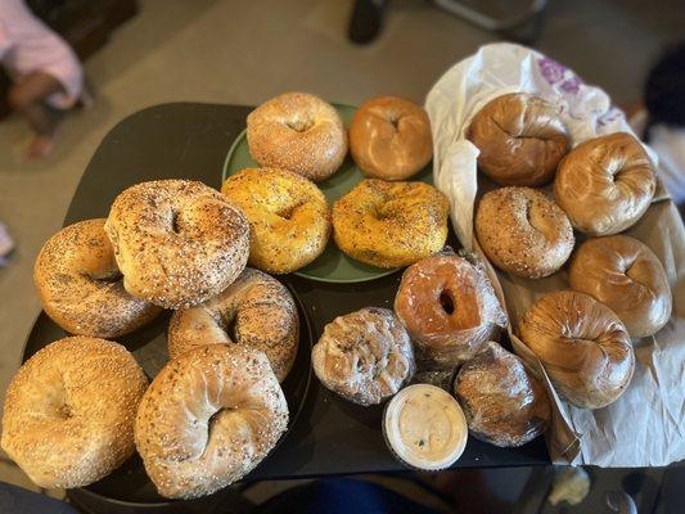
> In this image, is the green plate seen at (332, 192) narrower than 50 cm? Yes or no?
Yes
